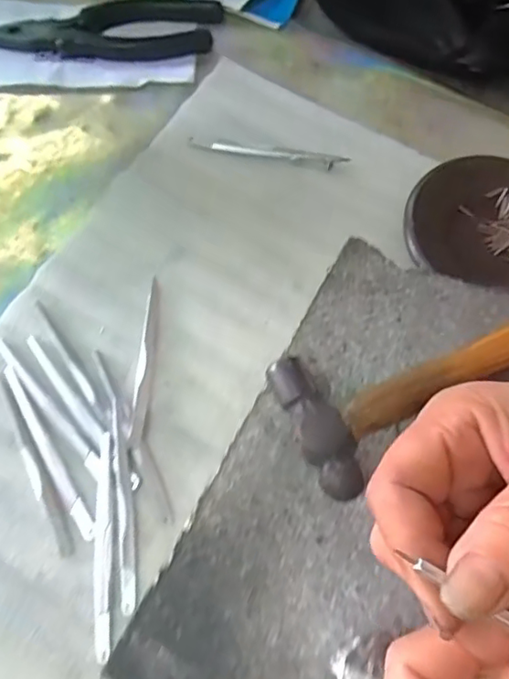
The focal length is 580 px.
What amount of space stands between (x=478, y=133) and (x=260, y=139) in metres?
0.158

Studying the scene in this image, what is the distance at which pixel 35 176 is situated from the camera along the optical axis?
385 mm

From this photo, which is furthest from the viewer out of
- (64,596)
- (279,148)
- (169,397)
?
(279,148)

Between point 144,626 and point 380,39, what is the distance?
0.432 meters

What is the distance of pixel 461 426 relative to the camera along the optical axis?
193mm

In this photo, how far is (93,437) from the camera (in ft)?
1.014

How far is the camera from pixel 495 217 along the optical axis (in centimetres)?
37.8

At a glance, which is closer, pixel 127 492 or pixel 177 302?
pixel 127 492

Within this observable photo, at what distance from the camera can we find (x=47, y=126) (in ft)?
1.301

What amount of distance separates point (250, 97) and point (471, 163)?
6.22 inches

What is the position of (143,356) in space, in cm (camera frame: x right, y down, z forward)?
(-6.3, 0.9, 32.9)

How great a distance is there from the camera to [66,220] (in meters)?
0.369

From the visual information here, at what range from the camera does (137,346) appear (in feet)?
1.091

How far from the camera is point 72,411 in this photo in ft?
1.032

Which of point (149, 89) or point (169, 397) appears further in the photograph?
point (149, 89)

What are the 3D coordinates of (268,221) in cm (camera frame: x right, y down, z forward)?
(0.9, -7.5, 36.8)

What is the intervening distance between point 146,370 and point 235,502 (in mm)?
106

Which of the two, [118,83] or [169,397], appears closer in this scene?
[169,397]

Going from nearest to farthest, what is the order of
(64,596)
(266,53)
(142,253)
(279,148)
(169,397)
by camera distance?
(64,596)
(169,397)
(142,253)
(279,148)
(266,53)

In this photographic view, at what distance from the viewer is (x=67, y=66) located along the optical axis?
1.370 feet

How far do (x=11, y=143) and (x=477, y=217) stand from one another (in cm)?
31.5

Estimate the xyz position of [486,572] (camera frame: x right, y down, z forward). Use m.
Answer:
(0.063, 0.063, 0.159)

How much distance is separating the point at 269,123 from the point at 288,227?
8.5cm
